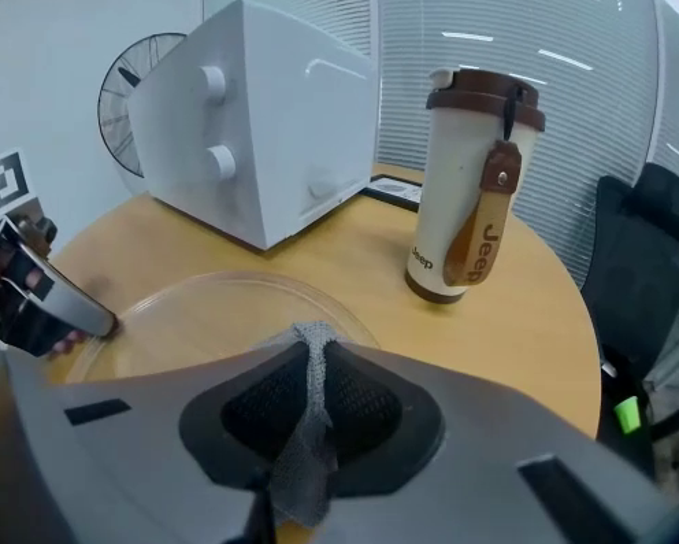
(1) What's the spatial distance between the surface at [314, 308] and the plate located at [192, 315] in centimeters? Number only.
Solution: 11.2
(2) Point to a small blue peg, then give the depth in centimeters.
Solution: not in frame
